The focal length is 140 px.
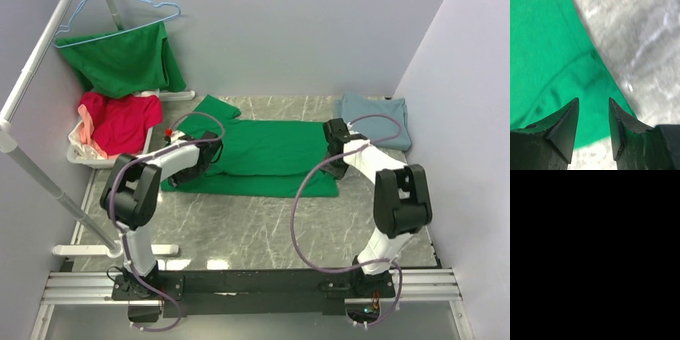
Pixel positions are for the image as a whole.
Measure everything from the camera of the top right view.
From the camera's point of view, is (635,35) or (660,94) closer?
(635,35)

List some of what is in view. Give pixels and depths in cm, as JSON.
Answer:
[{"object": "green cloth", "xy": [535, 53], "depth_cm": 16.0}]

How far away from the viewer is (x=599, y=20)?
0.142 m

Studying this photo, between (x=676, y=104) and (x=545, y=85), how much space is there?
171mm

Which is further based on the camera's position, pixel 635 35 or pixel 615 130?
pixel 635 35

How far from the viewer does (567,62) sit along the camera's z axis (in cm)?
16.2

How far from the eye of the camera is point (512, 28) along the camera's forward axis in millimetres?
150

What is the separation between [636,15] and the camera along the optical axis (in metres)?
0.138

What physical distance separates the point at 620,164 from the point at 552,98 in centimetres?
13.4

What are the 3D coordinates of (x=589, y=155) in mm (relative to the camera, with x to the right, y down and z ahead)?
(-8, 117, 231)

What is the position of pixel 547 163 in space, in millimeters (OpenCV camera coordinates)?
(-23, 38, 67)

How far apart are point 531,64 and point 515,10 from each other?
57 millimetres

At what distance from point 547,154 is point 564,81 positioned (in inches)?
4.59

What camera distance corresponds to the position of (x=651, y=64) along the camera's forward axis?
0.520 ft

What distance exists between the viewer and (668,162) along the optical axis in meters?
0.029

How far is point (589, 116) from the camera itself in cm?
19.6

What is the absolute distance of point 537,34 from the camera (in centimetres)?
15.1

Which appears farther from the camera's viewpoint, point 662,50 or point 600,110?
point 600,110
